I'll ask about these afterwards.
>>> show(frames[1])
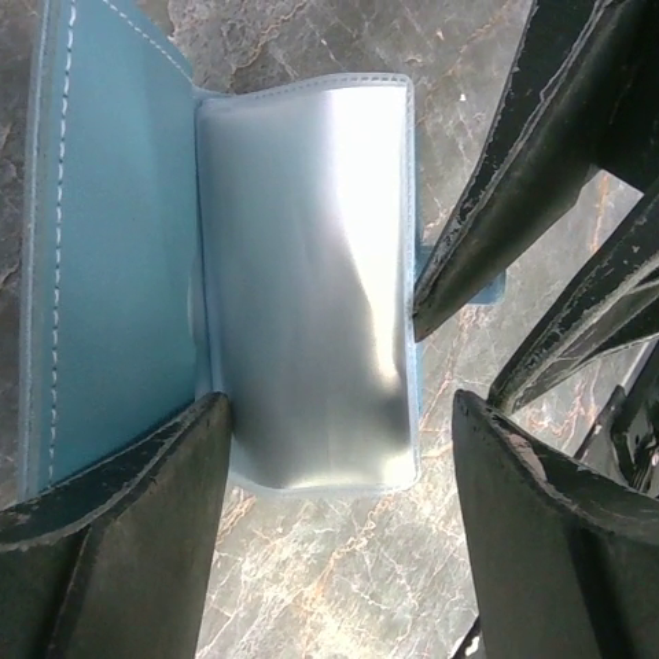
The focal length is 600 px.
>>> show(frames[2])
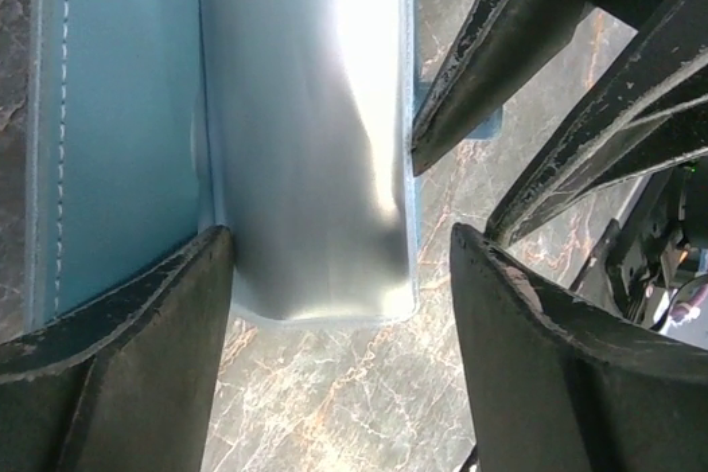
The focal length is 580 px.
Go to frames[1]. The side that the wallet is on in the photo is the left.
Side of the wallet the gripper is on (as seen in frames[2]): right
